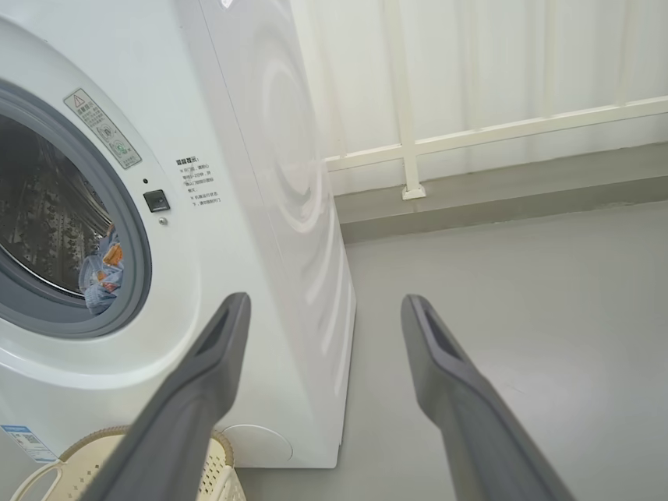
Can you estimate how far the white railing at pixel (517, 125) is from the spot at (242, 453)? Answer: About 47 in.
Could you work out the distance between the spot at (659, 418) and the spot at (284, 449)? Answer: About 22 in.
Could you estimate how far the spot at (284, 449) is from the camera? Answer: About 22 in.
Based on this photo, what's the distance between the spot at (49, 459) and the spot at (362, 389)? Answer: About 24 in.
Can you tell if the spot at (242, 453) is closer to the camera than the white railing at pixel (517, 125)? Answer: Yes.
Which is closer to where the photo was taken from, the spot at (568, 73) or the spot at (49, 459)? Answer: The spot at (49, 459).
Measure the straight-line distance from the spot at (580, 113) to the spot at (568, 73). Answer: About 5 in.
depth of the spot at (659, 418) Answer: About 22 in.
